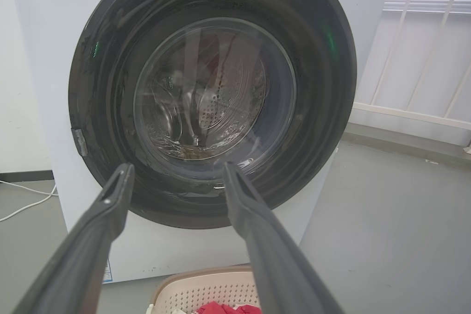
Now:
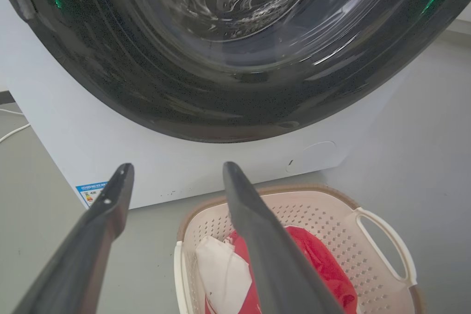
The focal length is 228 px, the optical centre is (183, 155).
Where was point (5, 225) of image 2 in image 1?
[6, 288]
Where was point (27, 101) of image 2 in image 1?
[65, 192]
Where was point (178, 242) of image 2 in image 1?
[151, 305]
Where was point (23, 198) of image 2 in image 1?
[26, 266]
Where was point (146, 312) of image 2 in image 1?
out of view
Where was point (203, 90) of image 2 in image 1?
[177, 193]
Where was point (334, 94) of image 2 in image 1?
[265, 200]
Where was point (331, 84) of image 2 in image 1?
[262, 194]
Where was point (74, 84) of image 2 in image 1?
[97, 184]
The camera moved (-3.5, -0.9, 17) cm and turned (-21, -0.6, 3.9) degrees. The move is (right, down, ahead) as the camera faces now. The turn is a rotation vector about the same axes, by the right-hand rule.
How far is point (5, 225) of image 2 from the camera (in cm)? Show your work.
Match in image 1: (6, 288)
Lens distortion: too large to triangulate
Depth ≈ 52.6 cm
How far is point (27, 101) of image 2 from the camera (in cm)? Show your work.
Match in image 1: (65, 192)
Lens distortion: small
Without the rotation = (65, 192) rotated by (21, 0.6, -3.9) degrees = (68, 115)
Shift in x = 68 − 27 = 41 px
Pixels from centre = 68 − 183 = -115 px
Depth = (focal length × move right − pixels from centre × move ahead) / shift = (228 × (-3.5) − (-115) × 17) / 41 = (-798 − (-1955)) / 41 = 1157 / 41 = 28.2 cm
